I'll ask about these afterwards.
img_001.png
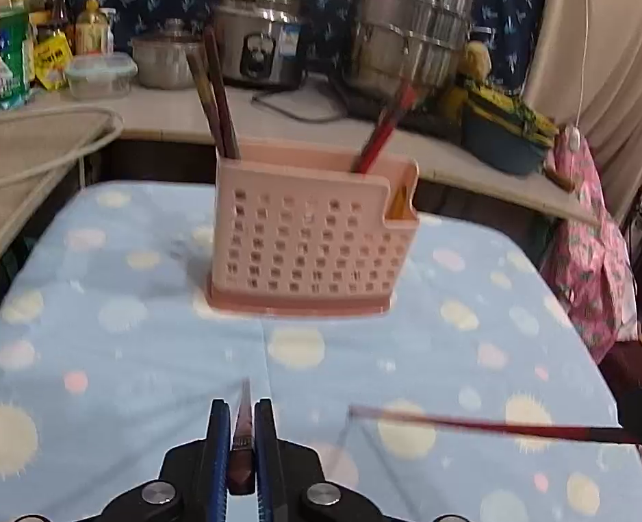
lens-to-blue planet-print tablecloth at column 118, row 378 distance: 11.5 in.
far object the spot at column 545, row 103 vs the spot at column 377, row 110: The spot at column 545, row 103.
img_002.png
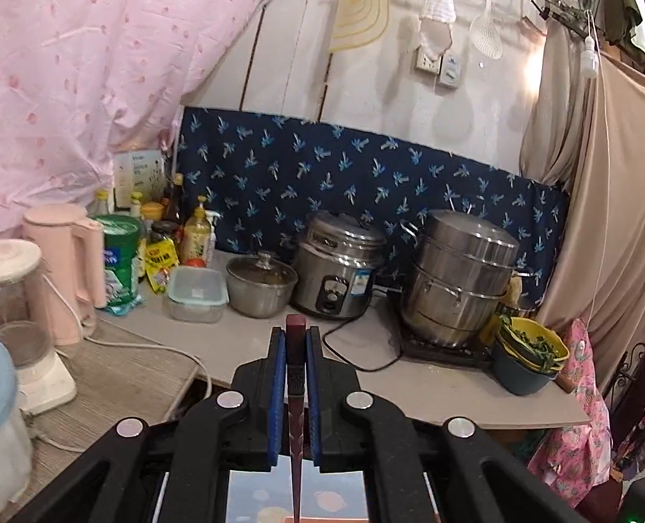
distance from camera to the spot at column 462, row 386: 28.9 in.
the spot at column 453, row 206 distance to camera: 41.3 in.
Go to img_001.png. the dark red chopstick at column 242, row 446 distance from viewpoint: 4.3 in.
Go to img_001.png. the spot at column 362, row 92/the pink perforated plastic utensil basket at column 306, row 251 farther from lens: The spot at column 362, row 92.
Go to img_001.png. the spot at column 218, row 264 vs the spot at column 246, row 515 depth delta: 4.9 in.
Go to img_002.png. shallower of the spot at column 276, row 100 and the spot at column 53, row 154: The spot at column 53, row 154.
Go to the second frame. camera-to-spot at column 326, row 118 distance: 42.4 in.
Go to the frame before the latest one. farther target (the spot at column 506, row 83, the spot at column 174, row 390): The spot at column 506, row 83.
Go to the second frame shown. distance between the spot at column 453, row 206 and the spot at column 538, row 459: 36.3 in.
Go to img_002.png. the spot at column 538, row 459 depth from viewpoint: 29.7 in.
